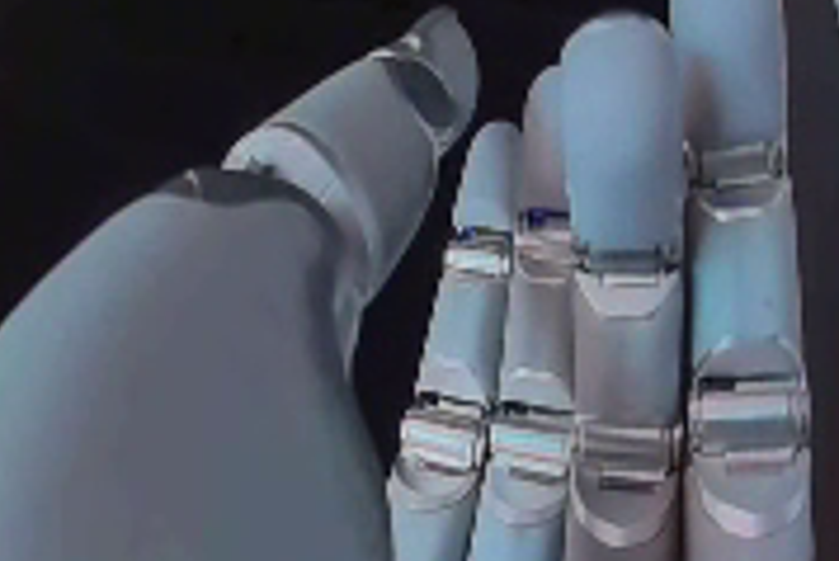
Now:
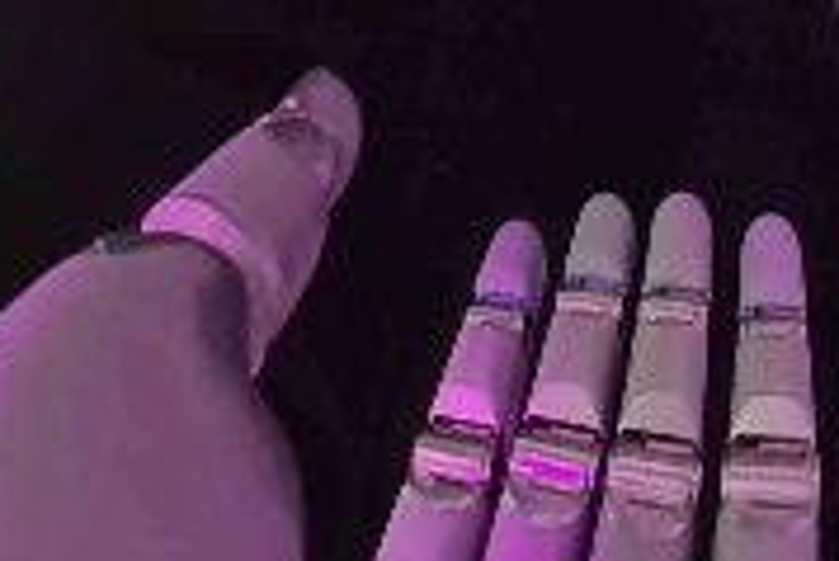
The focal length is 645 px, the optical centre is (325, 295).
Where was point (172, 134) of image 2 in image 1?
[129, 189]
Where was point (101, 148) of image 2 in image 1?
[57, 195]
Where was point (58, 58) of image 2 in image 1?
[20, 101]
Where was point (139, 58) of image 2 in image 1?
[100, 111]
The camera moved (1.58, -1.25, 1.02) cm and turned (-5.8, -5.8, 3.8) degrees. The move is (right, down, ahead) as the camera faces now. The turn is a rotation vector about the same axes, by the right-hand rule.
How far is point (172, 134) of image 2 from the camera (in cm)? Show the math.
In image 1: (129, 189)
Lens distortion: too large to triangulate
Depth by eye: about 78.4 cm
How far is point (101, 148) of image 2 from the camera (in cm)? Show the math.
In image 1: (57, 195)
Lens distortion: too large to triangulate
Depth by eye: about 81.6 cm
